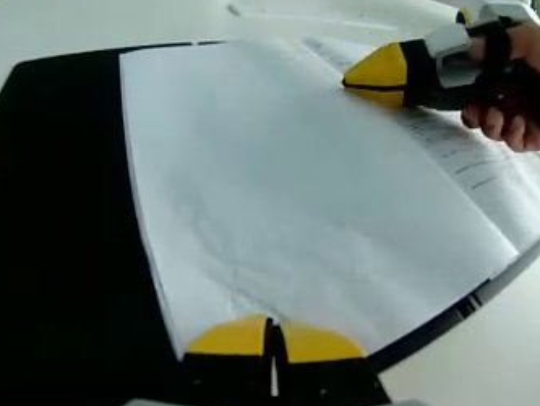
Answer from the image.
Given 20 cm, is pixel (x=456, y=116) nearer the camera than that?
[1] Yes [2] No
Answer:
2
Tell me the distance between the camera and pixel (x=137, y=133).
[1] 19.6 cm [2] 9.3 cm [3] 41.5 cm [4] 4.4 cm
Answer:
1
Which has the larger depth value, pixel (x=370, y=91) or pixel (x=399, y=293)?
[1] pixel (x=399, y=293) [2] pixel (x=370, y=91)
Answer:
2
What depth does the camera see pixel (x=10, y=0) at?
[1] 13.7 cm [2] 40.6 cm [3] 23.6 cm
Answer:
2
